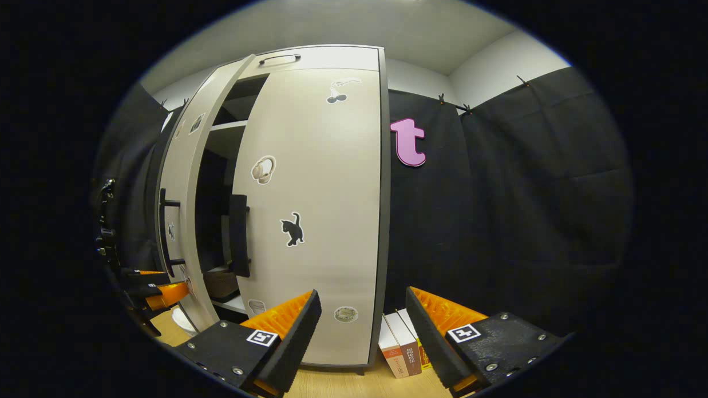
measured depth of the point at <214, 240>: 508 mm.
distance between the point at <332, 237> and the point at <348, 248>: 34 mm.
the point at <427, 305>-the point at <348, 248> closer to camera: The point at <427, 305>.
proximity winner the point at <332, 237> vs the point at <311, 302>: The point at <311, 302>.
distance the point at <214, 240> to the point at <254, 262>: 428 mm.
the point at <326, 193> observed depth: 285 mm.
